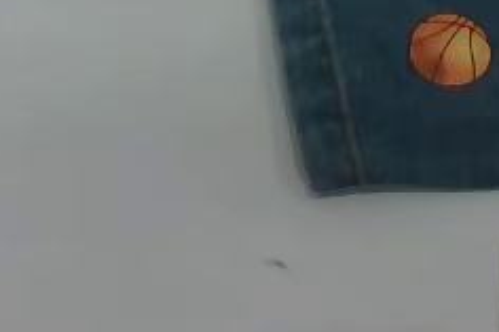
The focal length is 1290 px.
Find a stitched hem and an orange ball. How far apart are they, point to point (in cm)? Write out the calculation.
Stitched hem: pixel (318, 94), depth ≈ 40.0 cm
Orange ball: pixel (449, 47), depth ≈ 40.4 cm
Difference in the image plane ≈ 4.3 cm
Depth difference = 40.4 − 40.0 = 0.4 cm
Straight-line distance = √(difference in the image plane² + depth difference²) = √(4.3² + 0.4²) = 4.3 cm
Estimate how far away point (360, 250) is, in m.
0.38
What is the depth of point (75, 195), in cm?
39.1
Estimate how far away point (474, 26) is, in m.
0.41
